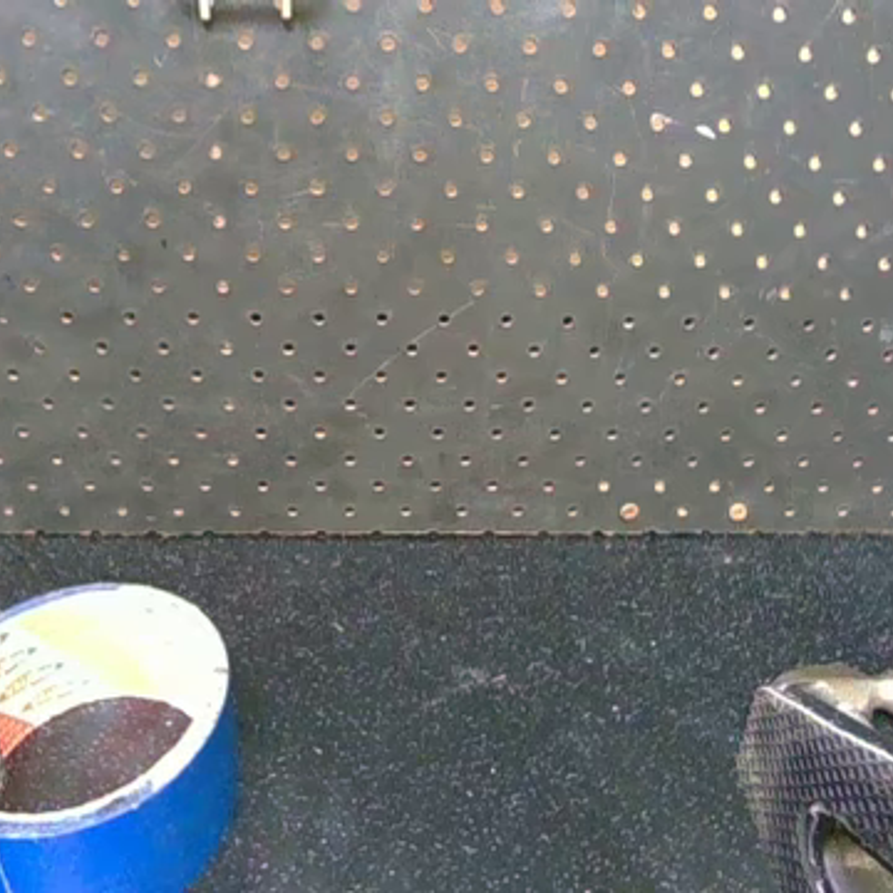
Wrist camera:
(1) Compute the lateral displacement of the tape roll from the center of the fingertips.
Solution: 9.5 cm left
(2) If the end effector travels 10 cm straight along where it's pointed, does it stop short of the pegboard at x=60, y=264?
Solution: yes
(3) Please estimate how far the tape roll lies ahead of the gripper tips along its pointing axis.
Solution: roughly 13.1 cm
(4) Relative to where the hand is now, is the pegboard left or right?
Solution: left
